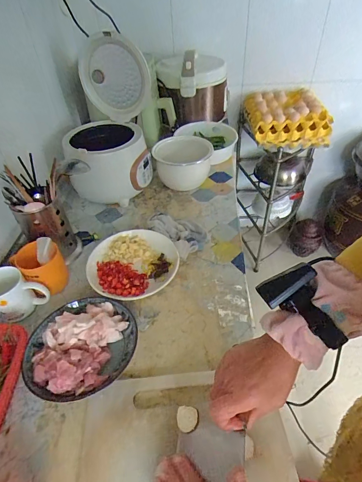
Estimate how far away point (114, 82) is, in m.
0.774
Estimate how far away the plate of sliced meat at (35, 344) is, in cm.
53.6
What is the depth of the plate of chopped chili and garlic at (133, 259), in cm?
68.5
